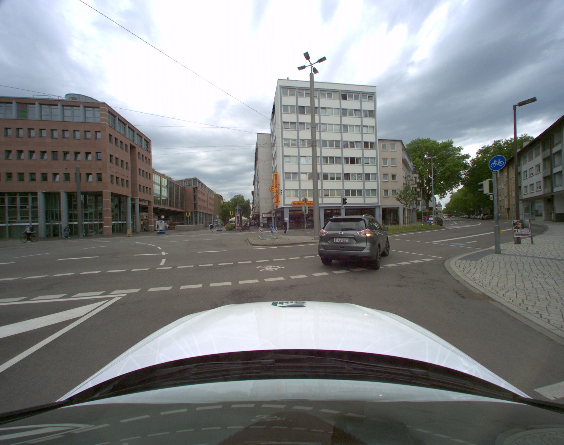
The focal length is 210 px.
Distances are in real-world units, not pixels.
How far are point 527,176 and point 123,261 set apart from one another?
60955 millimetres

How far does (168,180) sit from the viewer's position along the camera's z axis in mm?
71167

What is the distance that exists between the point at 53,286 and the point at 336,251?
24.2ft

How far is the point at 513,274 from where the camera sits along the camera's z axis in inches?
217

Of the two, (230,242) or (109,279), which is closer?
(109,279)

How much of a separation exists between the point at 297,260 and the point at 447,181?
87.4m

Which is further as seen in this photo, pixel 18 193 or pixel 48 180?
pixel 48 180

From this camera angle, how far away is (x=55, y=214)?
3216cm

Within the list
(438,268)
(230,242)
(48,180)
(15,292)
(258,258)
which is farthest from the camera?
(48,180)

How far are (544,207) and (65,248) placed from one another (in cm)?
5810

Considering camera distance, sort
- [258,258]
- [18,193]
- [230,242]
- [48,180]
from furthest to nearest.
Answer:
[48,180] > [18,193] > [230,242] > [258,258]

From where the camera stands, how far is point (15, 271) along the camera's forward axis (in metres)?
7.26

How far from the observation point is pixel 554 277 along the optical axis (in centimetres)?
504

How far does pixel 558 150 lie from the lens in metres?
28.5

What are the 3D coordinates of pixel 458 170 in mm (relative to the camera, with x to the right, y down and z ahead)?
(53794, -15773, 65883)

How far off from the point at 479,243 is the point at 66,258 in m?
21.6

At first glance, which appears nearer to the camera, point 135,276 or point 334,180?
point 135,276

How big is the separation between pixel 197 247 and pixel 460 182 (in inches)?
3051

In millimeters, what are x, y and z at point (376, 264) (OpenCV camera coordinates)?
(2698, 1262, 6267)

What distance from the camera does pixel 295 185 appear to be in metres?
35.2

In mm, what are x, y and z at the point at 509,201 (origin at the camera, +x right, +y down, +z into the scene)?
(50410, -4316, 47648)

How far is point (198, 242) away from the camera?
17732 mm

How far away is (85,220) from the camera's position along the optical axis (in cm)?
3588
